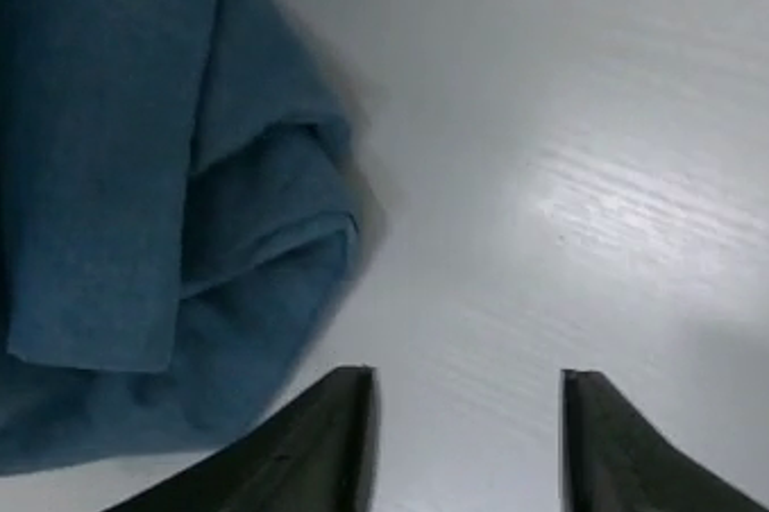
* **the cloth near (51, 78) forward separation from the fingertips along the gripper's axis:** 17.3 centimetres
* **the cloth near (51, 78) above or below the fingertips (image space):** above
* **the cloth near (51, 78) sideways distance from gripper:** 15.5 centimetres to the left
